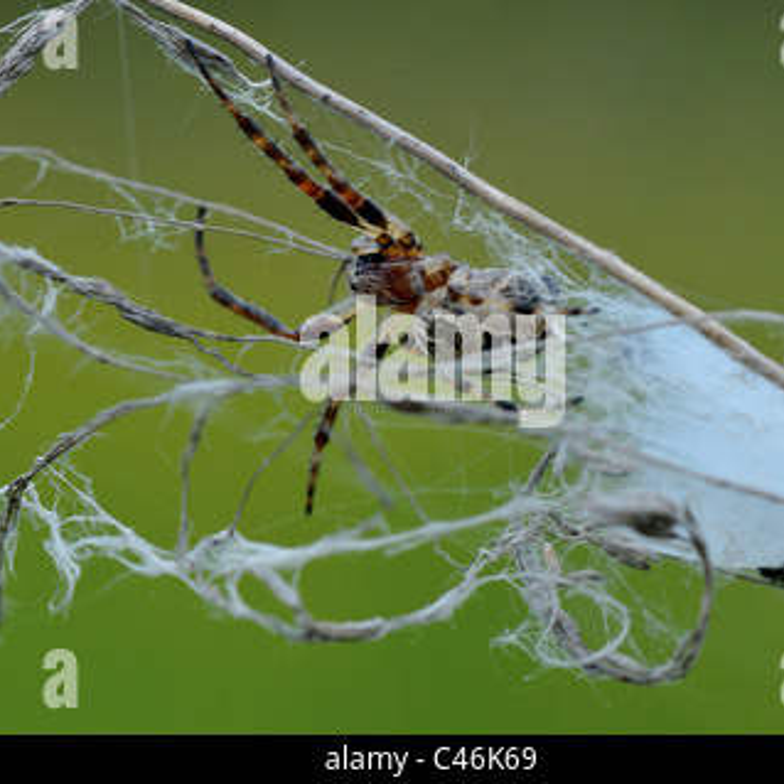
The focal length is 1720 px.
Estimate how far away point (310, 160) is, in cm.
8.7
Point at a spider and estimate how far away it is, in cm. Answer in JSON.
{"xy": [369, 261], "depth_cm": 9.0}
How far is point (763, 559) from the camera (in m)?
0.074
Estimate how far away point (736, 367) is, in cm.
7.4
